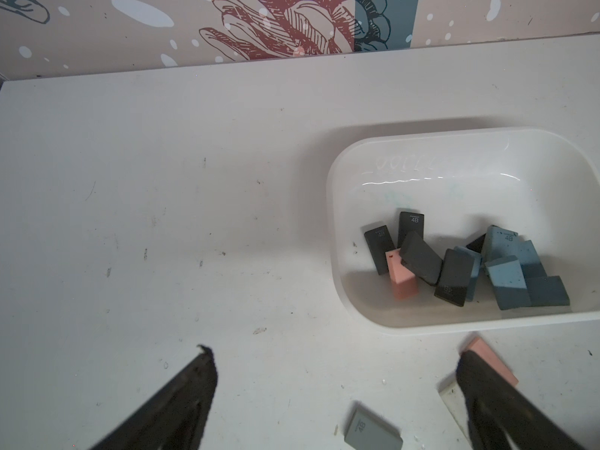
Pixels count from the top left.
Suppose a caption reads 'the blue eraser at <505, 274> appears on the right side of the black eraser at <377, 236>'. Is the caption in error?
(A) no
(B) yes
A
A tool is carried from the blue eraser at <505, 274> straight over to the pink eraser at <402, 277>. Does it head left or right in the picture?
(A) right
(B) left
B
